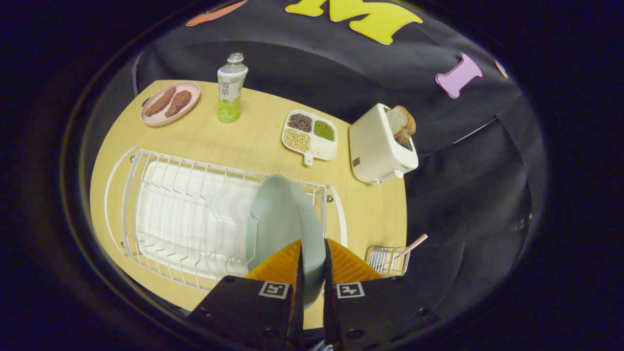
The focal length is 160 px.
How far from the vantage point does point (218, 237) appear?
0.806ft

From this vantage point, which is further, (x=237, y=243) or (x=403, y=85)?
(x=403, y=85)

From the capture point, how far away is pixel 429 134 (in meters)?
0.64

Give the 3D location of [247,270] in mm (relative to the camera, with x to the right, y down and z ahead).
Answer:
(-139, 212, 241)

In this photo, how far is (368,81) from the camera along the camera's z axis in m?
0.43

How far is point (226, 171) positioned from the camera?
30.2 centimetres

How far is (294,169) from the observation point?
400 mm

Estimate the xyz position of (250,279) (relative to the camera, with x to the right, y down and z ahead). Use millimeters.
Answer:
(-39, 68, 68)

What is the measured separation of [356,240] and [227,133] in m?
0.49

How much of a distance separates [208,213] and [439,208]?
99.1 centimetres

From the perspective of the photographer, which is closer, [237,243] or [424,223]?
[237,243]

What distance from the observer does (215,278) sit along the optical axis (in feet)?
0.65

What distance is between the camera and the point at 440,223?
61.9 centimetres

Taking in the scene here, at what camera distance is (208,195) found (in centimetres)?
26.8

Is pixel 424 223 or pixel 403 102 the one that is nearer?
pixel 403 102

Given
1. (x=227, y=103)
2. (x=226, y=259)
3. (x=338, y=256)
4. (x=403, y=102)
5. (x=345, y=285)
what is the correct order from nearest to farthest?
(x=345, y=285), (x=338, y=256), (x=226, y=259), (x=227, y=103), (x=403, y=102)

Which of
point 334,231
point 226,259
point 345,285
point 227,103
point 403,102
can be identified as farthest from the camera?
point 403,102

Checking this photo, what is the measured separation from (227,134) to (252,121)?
93 mm

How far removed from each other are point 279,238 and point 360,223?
0.977 feet

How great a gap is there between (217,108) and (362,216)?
23.33 inches

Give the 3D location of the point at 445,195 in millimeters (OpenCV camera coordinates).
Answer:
(715, 102, 642)

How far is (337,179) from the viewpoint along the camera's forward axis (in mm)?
458

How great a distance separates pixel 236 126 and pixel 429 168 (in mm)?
1015
